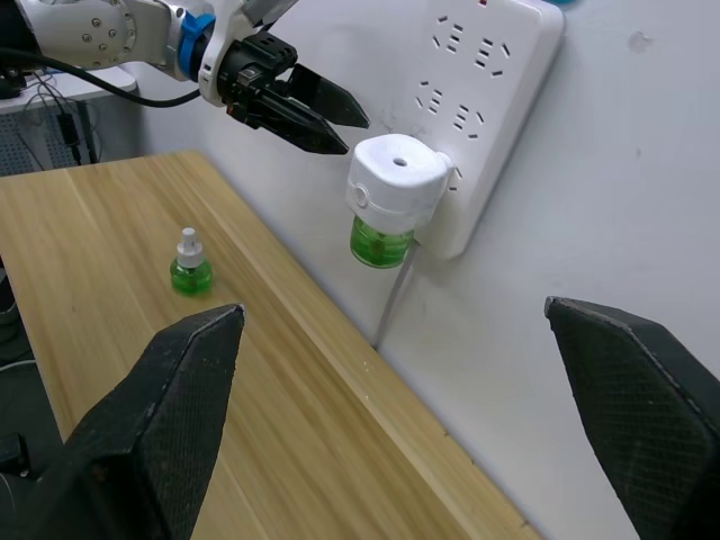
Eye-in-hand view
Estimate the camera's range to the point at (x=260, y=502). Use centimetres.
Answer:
Depth: 36.2 centimetres.
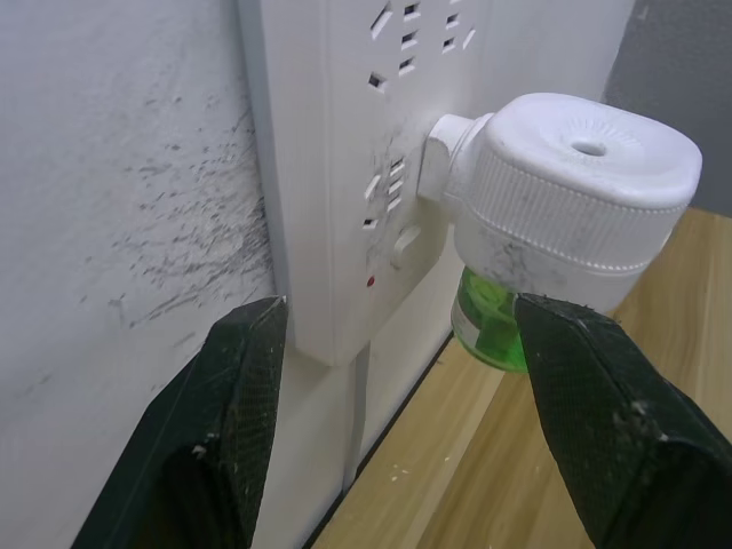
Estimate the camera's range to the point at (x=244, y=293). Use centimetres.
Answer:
Depth: 14.2 centimetres.
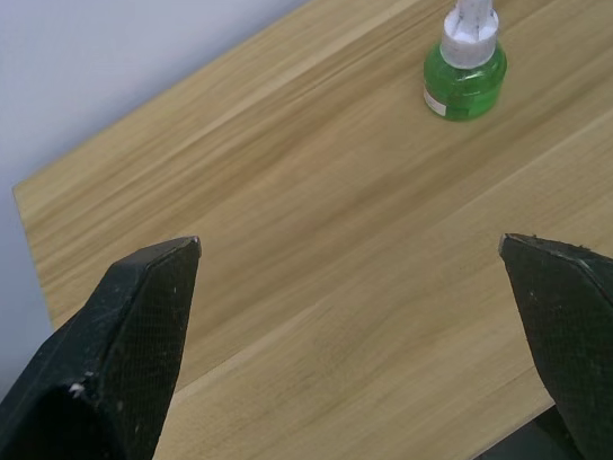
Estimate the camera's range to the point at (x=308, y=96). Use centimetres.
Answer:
Depth: 29.7 centimetres.
